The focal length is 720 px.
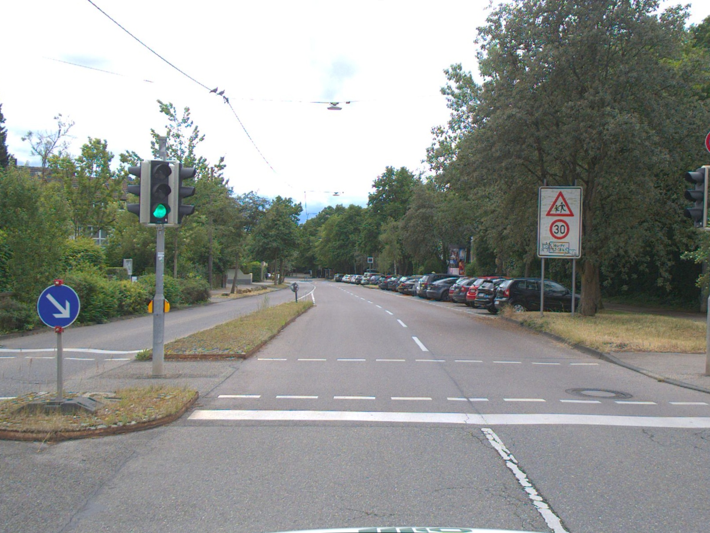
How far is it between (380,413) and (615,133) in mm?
12363

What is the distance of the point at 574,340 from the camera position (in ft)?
51.1

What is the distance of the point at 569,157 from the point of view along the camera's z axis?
2379cm

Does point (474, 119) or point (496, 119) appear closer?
point (496, 119)

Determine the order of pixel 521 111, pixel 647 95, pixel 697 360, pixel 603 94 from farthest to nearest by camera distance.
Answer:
1. pixel 647 95
2. pixel 521 111
3. pixel 603 94
4. pixel 697 360

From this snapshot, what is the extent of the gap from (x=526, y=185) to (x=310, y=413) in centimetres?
1757

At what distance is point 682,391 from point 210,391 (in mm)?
6312

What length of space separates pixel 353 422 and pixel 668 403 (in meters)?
4.09

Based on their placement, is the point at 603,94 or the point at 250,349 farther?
the point at 603,94

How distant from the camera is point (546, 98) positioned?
19998 mm

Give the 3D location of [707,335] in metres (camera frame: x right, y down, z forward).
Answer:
(8.24, 1.54, 16.50)

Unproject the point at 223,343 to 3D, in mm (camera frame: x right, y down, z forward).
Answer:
(-2536, 1412, 13979)

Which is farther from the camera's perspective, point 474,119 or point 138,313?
point 138,313

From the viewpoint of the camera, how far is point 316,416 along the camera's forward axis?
749 cm

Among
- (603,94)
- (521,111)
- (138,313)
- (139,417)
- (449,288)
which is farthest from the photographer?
(449,288)

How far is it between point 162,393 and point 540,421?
4254 millimetres

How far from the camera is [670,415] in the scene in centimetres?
797

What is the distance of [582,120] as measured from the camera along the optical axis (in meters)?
18.7

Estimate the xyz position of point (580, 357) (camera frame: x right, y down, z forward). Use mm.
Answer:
(4355, 1673, 13704)

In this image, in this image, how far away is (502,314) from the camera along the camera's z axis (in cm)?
2487

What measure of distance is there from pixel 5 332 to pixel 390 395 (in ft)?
36.6

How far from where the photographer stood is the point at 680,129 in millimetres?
18598

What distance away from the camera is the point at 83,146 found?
1869 inches
